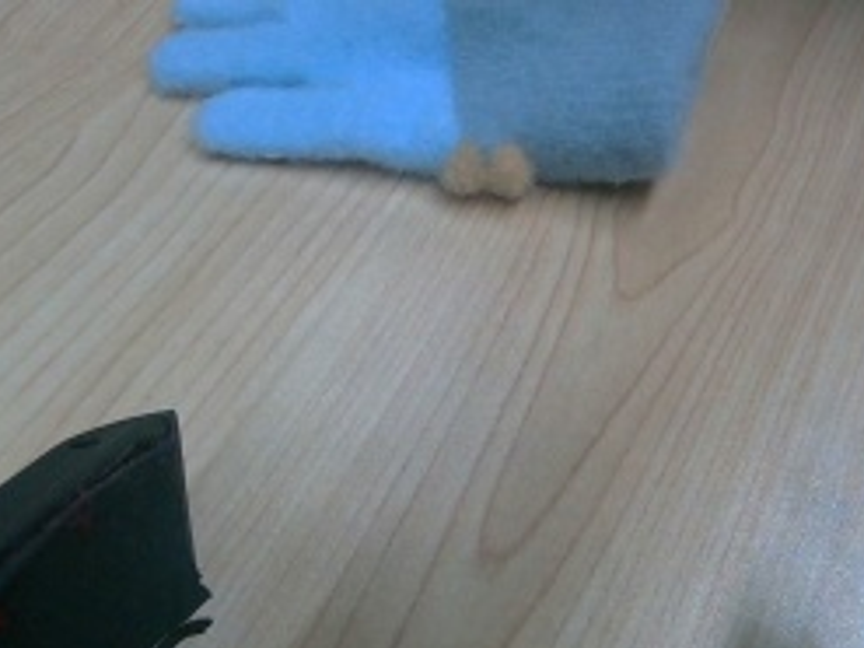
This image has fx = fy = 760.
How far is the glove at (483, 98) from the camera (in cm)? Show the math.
Real size: about 10.4 cm
Edge pixels: (208, 98), (690, 98)
Size in pixels = 690 - 208 = 482 px
Depth = focal length * real size / size in pixels = 760 * 10.4 / 482 = 16.4 cm
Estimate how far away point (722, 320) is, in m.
0.141
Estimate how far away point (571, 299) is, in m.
0.144
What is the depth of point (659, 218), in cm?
15.5
